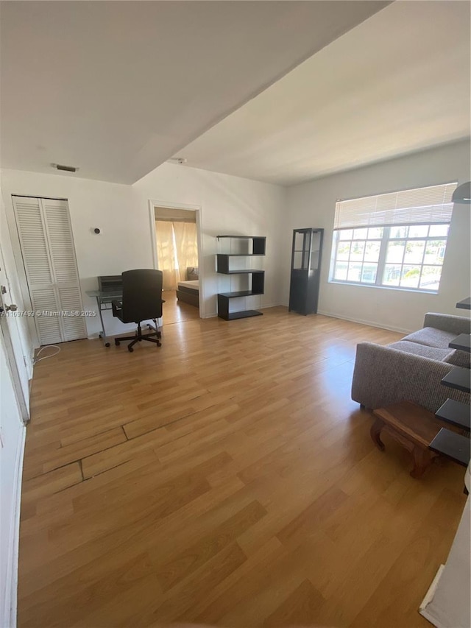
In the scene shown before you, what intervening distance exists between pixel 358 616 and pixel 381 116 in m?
3.89

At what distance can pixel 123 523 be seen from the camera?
1277 millimetres

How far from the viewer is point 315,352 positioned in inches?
134

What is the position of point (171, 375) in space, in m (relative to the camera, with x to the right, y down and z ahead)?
(-0.74, 0.70, 2.79)

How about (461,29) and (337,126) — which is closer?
(461,29)

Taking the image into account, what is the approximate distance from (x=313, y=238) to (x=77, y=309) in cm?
461

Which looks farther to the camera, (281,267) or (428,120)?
(281,267)

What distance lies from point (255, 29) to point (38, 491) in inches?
106

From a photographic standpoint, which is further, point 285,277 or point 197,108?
point 285,277

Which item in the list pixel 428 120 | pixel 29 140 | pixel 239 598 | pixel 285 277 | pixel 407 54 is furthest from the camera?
pixel 285 277

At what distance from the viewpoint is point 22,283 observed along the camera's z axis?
10.9ft

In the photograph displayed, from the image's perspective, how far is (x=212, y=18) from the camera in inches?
41.3

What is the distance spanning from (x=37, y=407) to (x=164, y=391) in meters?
1.12

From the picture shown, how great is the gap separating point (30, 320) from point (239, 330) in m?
3.13

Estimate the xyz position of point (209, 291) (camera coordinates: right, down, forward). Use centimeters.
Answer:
(-55, -48, 511)

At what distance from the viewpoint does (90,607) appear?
3.20 feet

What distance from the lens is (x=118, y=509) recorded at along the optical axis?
1348 mm

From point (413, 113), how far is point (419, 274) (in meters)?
2.35

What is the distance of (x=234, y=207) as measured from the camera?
5074 mm

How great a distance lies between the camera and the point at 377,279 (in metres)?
4.53

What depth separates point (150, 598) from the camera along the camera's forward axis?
1004mm

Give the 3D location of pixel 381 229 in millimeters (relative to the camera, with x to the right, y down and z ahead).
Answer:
(2623, -1520, 4355)

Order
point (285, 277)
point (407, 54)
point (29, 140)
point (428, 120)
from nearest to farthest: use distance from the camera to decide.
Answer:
point (407, 54) → point (29, 140) → point (428, 120) → point (285, 277)
